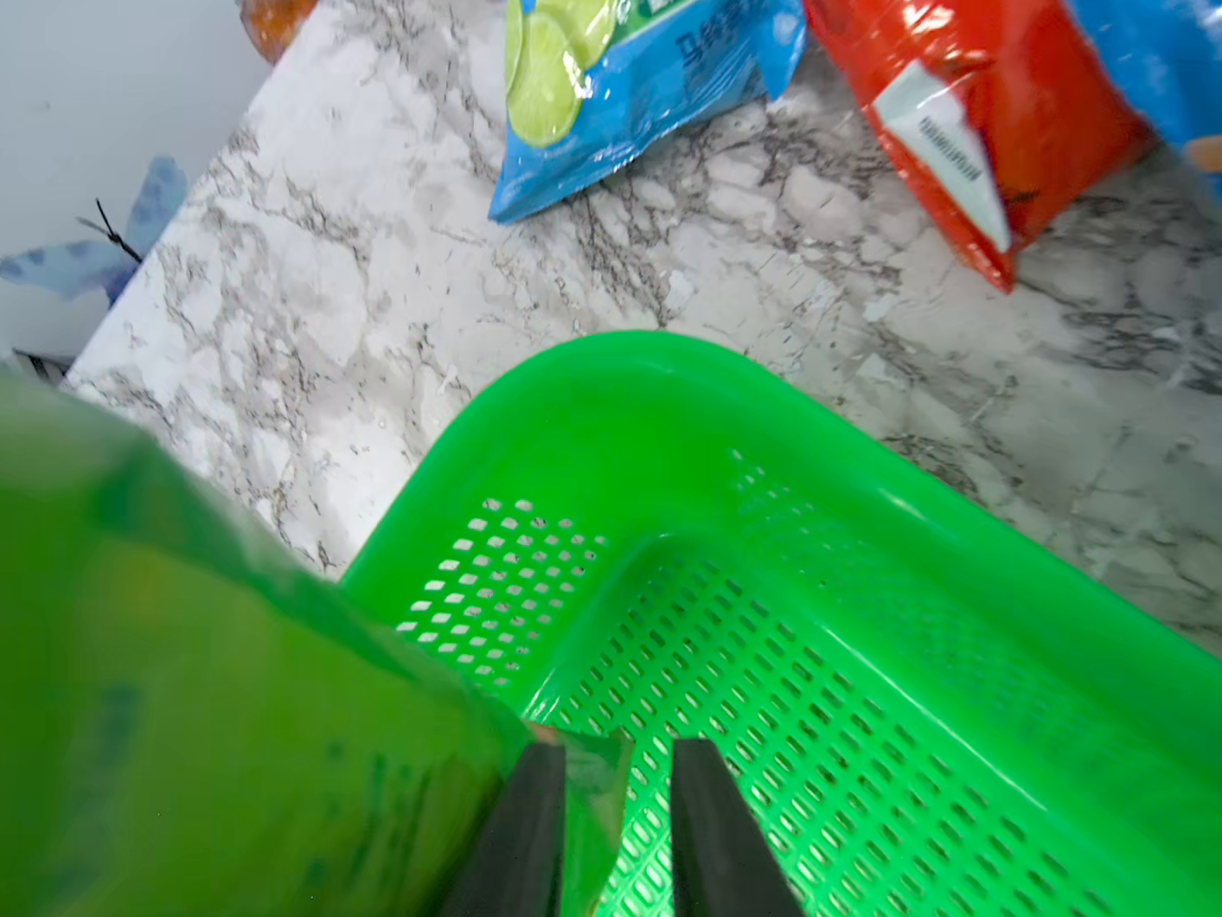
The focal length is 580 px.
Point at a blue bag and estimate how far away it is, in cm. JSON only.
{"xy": [653, 26], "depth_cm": 21.4}
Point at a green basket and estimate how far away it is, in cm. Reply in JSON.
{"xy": [1027, 790], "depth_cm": 17.4}
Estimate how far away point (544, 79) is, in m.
0.242
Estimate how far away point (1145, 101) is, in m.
0.154
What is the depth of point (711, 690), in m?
0.213
